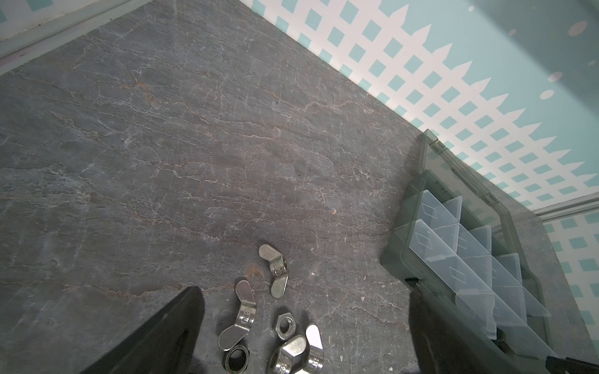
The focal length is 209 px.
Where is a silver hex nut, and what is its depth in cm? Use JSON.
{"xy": [280, 330], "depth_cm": 21.2}
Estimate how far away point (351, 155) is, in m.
0.385
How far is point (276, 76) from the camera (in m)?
0.390
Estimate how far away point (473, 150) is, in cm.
59.9
